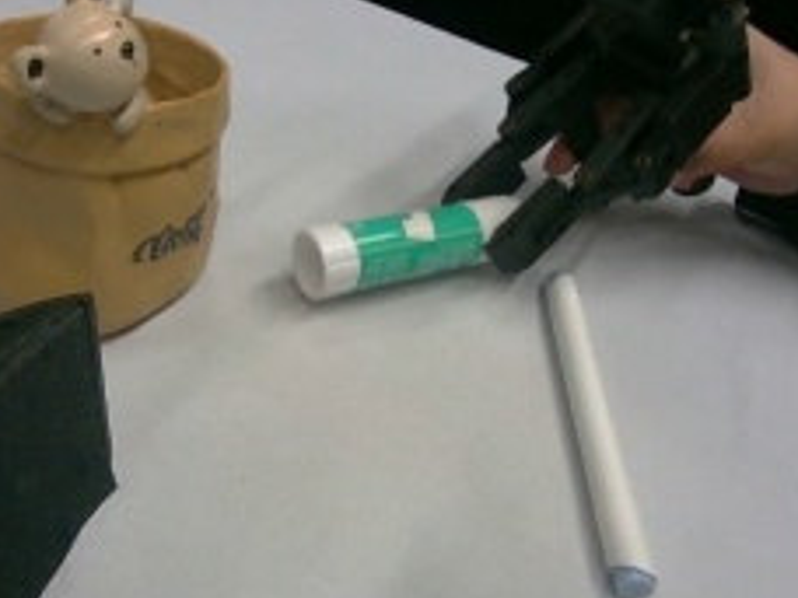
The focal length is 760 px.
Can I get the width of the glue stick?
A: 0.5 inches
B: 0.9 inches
B
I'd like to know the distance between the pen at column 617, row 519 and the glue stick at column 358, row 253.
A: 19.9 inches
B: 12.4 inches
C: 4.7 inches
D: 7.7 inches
C
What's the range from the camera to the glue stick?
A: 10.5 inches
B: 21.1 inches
A
